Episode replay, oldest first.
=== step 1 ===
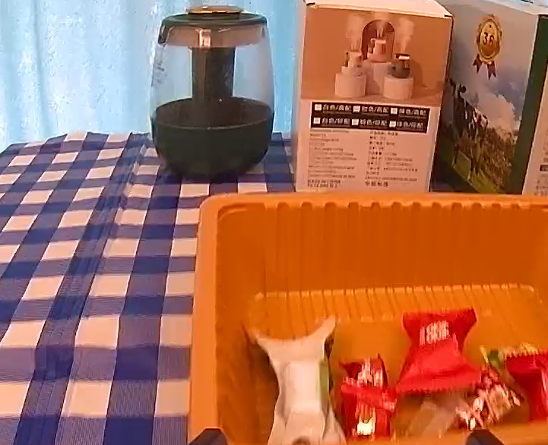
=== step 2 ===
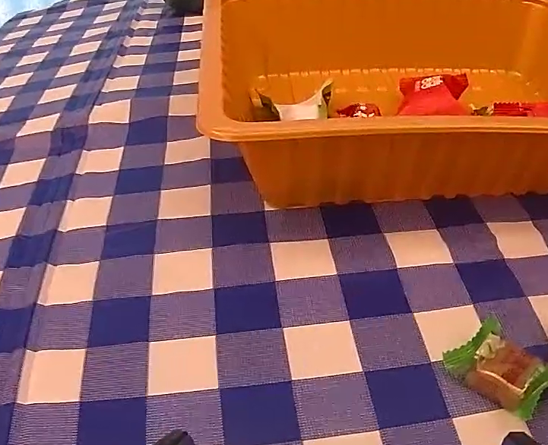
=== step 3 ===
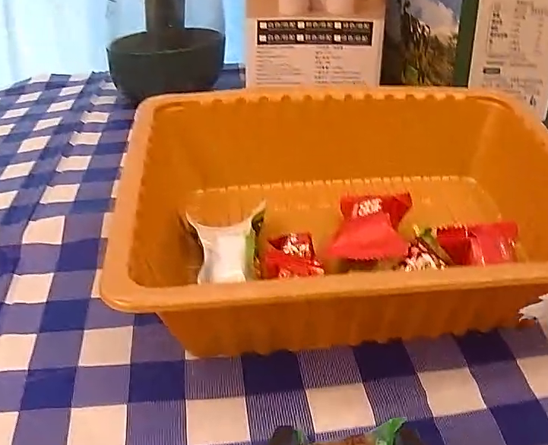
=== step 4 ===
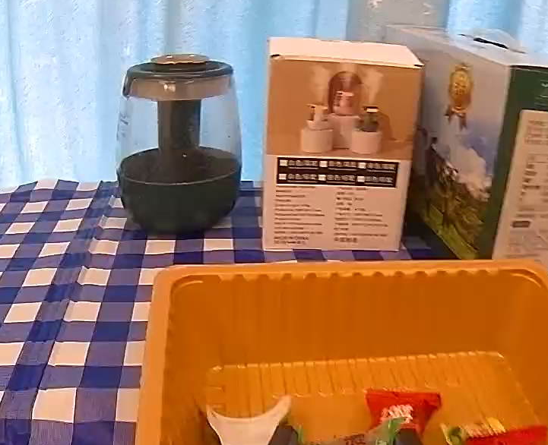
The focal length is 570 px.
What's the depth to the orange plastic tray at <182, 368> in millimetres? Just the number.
316
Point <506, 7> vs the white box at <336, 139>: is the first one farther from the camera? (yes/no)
yes
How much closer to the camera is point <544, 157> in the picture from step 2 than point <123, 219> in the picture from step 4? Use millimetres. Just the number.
317
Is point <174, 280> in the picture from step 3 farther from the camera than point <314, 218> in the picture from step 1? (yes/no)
no
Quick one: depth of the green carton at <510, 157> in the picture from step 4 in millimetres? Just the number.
428
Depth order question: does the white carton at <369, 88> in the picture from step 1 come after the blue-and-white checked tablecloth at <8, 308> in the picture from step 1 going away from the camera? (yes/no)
yes
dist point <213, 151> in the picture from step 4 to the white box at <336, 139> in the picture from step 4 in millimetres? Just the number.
129
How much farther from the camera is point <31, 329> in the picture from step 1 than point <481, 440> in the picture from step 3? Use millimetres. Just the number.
130
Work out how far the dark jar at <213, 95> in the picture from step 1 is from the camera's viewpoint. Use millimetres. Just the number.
553
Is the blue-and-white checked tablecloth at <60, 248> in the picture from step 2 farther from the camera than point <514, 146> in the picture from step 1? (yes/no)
no
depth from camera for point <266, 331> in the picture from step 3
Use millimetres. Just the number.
262
